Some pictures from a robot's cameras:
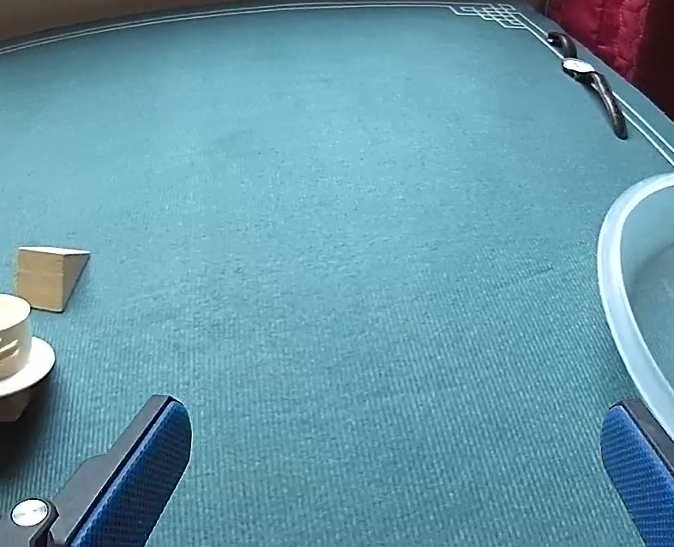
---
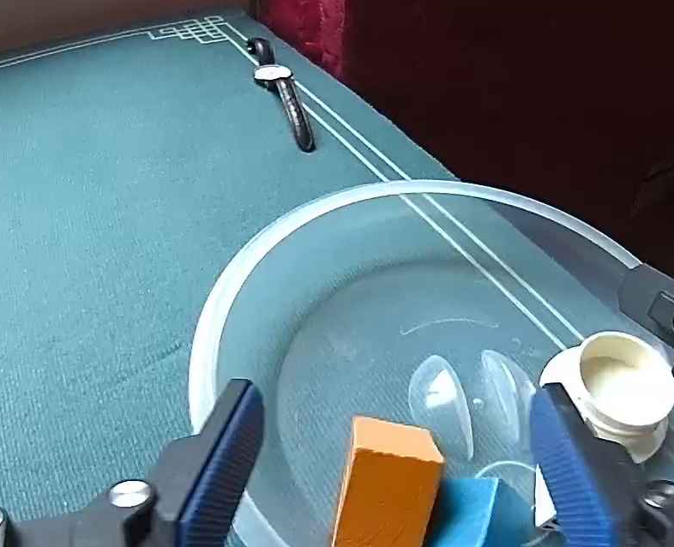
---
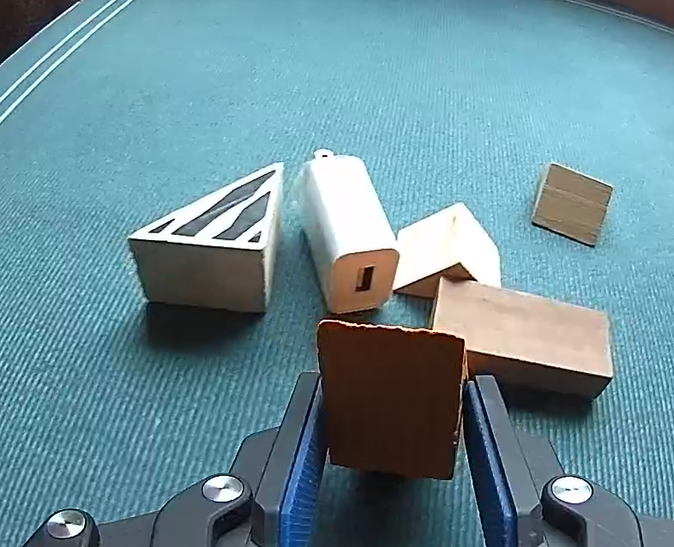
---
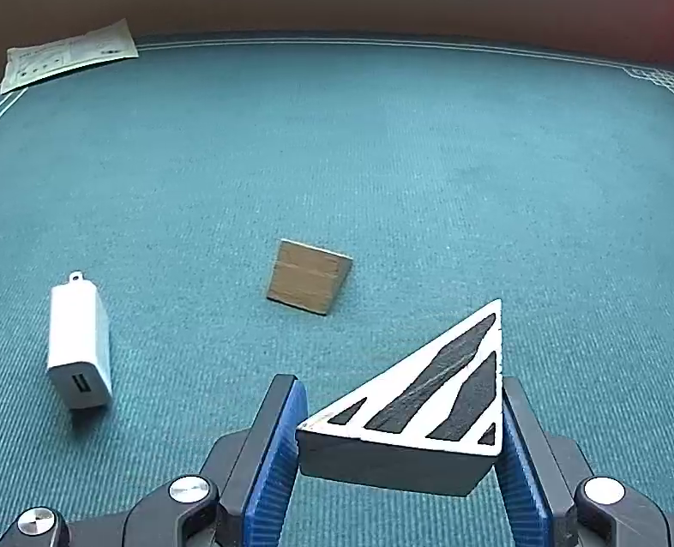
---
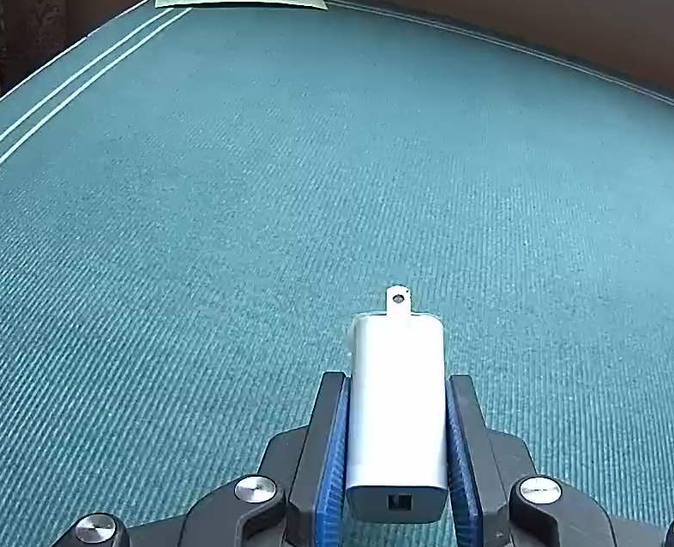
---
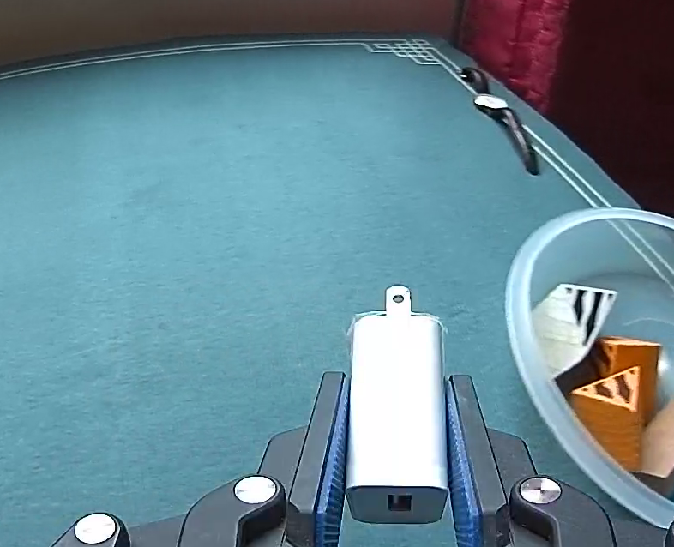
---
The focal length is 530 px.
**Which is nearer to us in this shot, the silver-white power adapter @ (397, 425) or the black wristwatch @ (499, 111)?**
the silver-white power adapter

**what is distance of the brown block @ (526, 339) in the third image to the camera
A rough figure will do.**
0.15m

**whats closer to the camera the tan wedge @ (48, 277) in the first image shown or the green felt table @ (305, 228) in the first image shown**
the tan wedge

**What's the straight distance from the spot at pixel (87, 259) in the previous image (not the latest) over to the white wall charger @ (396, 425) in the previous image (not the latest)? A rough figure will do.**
0.14m

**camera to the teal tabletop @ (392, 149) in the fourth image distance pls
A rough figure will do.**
0.34m

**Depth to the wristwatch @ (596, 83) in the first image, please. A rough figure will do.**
0.37m

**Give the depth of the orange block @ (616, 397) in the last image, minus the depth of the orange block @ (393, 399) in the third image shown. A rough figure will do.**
0.09m

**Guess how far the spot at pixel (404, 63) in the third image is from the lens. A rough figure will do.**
0.29m

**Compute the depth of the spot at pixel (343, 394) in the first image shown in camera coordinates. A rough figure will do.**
0.20m

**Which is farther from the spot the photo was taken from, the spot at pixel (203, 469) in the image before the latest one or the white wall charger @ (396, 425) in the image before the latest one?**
the spot at pixel (203, 469) in the image before the latest one

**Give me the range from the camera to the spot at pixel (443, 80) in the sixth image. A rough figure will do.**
0.50m

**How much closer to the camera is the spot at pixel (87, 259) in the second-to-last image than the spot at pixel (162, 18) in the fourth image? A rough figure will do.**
0.35m

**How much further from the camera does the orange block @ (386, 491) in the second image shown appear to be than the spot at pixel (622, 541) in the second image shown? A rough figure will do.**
0.09m

